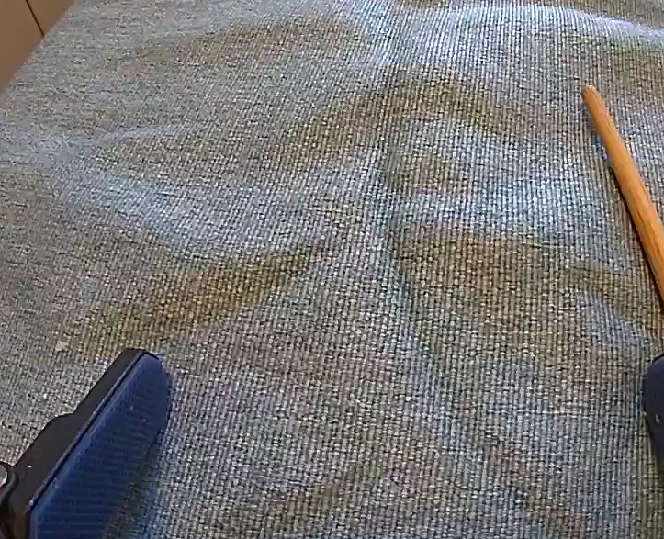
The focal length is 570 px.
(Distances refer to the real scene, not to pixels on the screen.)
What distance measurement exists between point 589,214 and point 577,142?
0.026 metres

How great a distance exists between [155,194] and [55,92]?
68 millimetres

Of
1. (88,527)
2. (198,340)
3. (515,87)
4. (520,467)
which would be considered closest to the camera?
(88,527)

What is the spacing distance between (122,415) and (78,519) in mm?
24

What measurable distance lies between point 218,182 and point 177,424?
0.209 ft

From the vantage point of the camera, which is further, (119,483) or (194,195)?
(194,195)

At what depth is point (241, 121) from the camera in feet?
0.510

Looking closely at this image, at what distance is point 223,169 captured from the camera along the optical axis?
14.7 cm

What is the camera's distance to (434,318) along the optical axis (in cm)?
12.1

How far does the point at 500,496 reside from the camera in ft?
0.334

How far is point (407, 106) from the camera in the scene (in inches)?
5.96

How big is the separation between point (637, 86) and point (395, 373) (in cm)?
11.6

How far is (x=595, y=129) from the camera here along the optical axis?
0.139 m

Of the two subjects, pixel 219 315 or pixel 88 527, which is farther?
pixel 219 315

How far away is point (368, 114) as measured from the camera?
0.152 m

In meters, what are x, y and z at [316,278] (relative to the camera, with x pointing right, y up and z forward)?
(-0.004, -0.002, 0.129)

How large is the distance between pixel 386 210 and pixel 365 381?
0.141 ft

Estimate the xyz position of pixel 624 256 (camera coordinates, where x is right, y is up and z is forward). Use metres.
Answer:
(0.069, 0.002, 0.122)

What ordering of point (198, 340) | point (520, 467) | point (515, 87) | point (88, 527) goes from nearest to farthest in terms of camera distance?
point (88, 527)
point (520, 467)
point (198, 340)
point (515, 87)

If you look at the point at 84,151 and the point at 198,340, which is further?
the point at 84,151

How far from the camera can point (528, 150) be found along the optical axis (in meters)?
0.142

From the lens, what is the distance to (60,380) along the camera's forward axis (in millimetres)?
122

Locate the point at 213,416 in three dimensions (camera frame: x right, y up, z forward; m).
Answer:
(-0.025, -0.031, 0.116)
